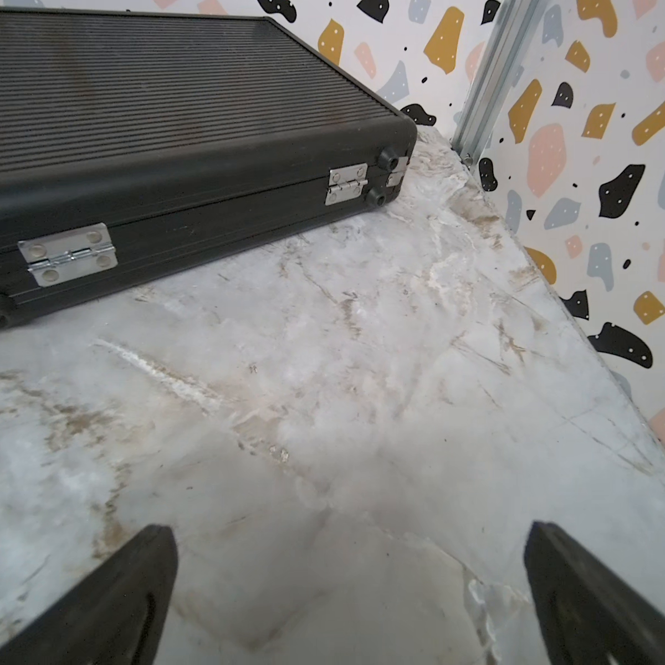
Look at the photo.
* **in-plane offset from the tool axis to the black case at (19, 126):** Left by 15 centimeters and up by 9 centimeters.
* **the black case distance along gripper axis:** 13 centimeters.
